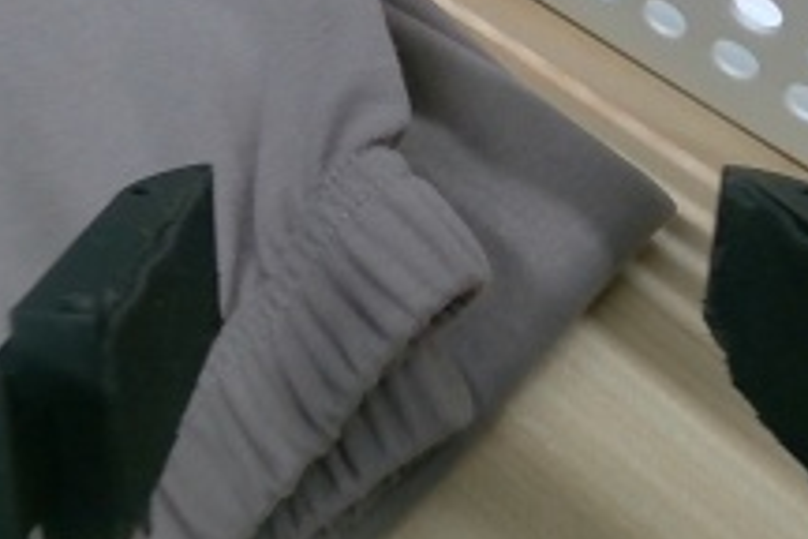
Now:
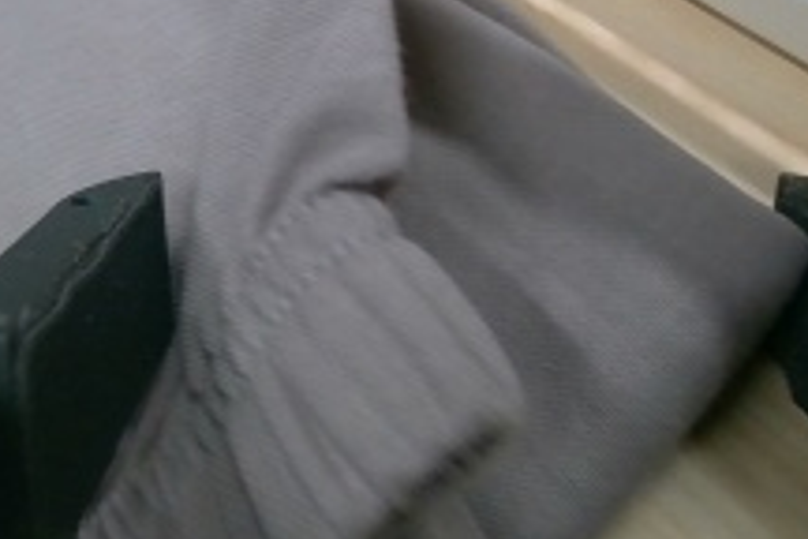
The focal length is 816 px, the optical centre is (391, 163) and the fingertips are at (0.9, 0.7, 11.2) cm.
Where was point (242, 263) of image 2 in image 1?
[310, 191]
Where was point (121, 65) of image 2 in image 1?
[197, 67]
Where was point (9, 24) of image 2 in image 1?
[113, 40]
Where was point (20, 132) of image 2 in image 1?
[123, 115]
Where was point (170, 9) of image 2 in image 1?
[232, 31]
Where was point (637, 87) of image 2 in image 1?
[556, 93]
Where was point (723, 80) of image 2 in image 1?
[614, 90]
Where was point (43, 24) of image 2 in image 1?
[139, 40]
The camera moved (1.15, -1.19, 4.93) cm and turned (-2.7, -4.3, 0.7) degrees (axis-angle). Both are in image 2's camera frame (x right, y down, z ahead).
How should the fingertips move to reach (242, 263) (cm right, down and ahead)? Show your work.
Same point in image 1: (310, 191)
Lens distortion: small
With the camera's turn undone = (310, 191) rotated by (2.7, 4.3, -0.7) degrees = (372, 153)
Disparity in x = 372 − 242 = 130 px
Pixels from centre = 372 − 391 = -19 px
Depth = (focal length × move right − pixels from centre × move ahead) ÷ disparity = (816 × 1.15 − (-19) × 4.93) ÷ 130 = (938.4 − (-93.67)) ÷ 130 = 1032.07 ÷ 130 = 7.9 cm
Right of the camera = (x − centre x) × depth ÷ focal length = (242 − 391) × 7.9 ÷ 816 = -1.4 cm
Down from the camera = (y − centre y) × depth ÷ focal length = (263 − 163) × 7.9 ÷ 816 = 1.0 cm
Offset = (right, down, depth) − fingertips = (-1.4, 1.0, 7.9) − (0.9, 0.7, 11.2) = (-2.3, 0.3, -3.3) cm
Between the fingers? maybe
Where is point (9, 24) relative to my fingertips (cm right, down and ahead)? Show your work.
Same point in image 1: (113, 40)
Lens distortion: small
With the camera's turn undone = (113, 40) rotated by (2.7, 4.3, -0.7) degrees = (176, 7)
Disparity in x = 176 − 9 = 167 px
Pixels from centre = 176 − 391 = -215 px
Depth = (focal length × move right − pixels from centre × move ahead) ÷ disparity = (816 × 1.15 − (-215) × 4.93) ÷ 167 = (938.4 − (-1059.95)) ÷ 167 = 1998.35 ÷ 167 = 12.0 cm
Right of the camera = (x − centre x) × depth ÷ focal length = (9 − 391) × 12.0 ÷ 816 = -5.6 cm
Down from the camera = (y − centre y) × depth ÷ focal length = (24 − 163) × 12.0 ÷ 816 = -2.0 cm
Offset = (right, down, depth) − fingertips = (-5.6, -2.0, 12.0) − (0.9, 0.7, 11.2) = (-6.5, -2.7, 0.8) cm
Between the fingers? no
